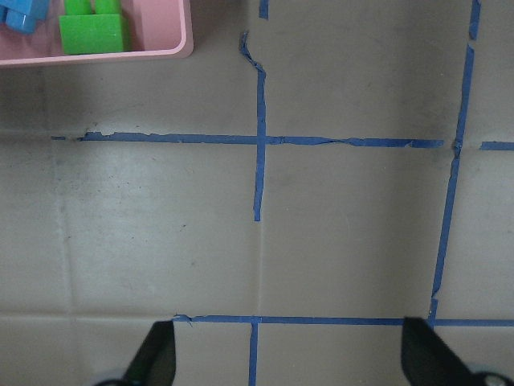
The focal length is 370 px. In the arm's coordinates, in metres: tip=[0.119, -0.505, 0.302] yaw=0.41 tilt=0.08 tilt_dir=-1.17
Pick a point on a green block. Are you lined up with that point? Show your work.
Green block: at (92, 31)
Going straight down, the gripper lands at: (269, 198)
Offset right in the image: about -0.183 m
Offset up in the image: about 0.188 m
Image right, in the arm's axes = (cos(yaw), sin(yaw)) = (cos(0.41), sin(0.41)) = (0.917, 0.399)
Image up, in the arm's axes = (-sin(yaw), cos(yaw)) = (-0.399, 0.917)
Move = offset right * image right + offset up * image up = -0.183 * (0.917, 0.399) + 0.188 * (-0.399, 0.917) = (-0.243, 0.099) m
New position = tip + move = (0.119, -0.505) + (-0.243, 0.099) = (-0.124, -0.406) m
Distance to move = sqrt((-0.243)^2 + 0.099^2) = 0.262 m
Lined up (within 0.02 m)? 0.262 >= 0.02, so no
